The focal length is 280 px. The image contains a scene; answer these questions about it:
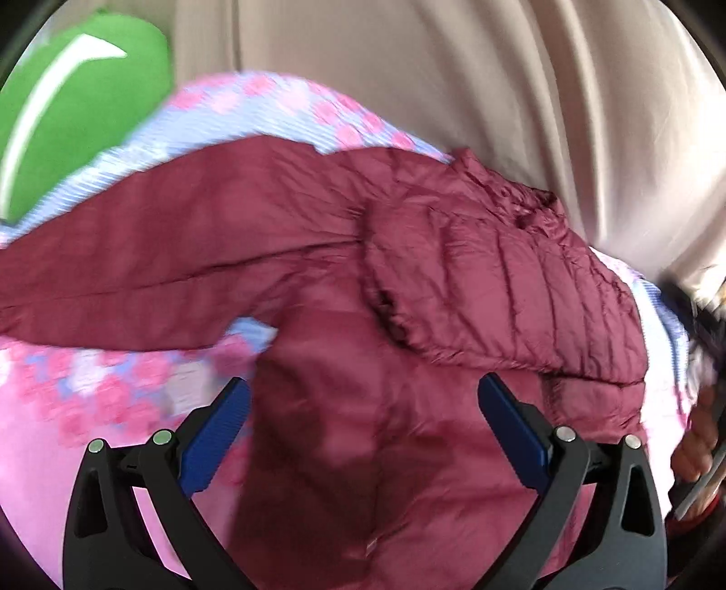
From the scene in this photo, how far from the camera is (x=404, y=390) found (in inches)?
5.89

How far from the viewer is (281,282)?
16.8 centimetres

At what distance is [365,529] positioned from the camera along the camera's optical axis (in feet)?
0.336

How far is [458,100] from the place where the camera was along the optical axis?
0.232m

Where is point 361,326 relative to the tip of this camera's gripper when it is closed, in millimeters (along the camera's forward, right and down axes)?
(31, -1, -20)

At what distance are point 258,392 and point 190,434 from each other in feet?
0.218

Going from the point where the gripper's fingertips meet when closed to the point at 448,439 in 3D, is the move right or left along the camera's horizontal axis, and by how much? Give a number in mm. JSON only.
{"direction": "right", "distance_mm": 49}

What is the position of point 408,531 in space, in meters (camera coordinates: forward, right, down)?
(0.104, 0.023, 0.115)

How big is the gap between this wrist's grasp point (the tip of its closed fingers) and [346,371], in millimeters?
16

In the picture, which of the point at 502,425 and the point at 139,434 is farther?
the point at 139,434

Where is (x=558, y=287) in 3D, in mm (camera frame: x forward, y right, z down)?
(238, 202, -15)

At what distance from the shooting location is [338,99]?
0.235m

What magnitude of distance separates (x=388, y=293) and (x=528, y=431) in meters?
0.124

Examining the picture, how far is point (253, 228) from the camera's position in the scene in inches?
6.57

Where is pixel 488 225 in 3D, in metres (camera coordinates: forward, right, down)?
(0.248, 0.123, -0.074)

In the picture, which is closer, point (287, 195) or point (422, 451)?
point (422, 451)

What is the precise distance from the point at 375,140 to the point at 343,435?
274 mm

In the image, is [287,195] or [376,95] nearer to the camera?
[287,195]

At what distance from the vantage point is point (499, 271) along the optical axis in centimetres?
22.2

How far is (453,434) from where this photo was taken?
0.142m

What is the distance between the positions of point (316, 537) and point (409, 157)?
1.046ft

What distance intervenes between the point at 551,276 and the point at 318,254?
0.764 ft

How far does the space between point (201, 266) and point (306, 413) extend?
4.22 inches

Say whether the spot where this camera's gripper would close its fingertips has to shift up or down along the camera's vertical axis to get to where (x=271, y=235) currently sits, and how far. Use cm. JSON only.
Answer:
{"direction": "up", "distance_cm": 7.7}

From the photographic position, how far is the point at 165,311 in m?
0.141

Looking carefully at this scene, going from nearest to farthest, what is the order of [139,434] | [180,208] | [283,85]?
[139,434] → [180,208] → [283,85]

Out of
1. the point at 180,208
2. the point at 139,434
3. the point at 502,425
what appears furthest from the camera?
the point at 180,208
